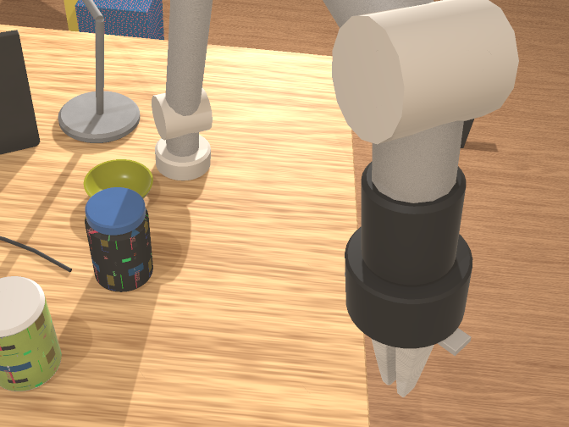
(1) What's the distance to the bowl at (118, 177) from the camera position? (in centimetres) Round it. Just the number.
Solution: 89
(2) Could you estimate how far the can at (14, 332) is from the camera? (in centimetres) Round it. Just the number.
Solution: 58
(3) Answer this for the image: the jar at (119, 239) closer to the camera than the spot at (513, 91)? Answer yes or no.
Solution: Yes.
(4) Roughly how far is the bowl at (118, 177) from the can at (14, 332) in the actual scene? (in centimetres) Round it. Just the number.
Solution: 36
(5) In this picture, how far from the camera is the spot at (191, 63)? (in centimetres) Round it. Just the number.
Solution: 76
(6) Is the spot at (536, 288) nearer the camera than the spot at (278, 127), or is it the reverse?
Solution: spot at (278, 127)
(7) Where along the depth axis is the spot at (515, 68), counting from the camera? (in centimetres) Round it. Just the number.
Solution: 31
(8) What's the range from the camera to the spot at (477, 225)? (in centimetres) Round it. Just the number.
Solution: 205
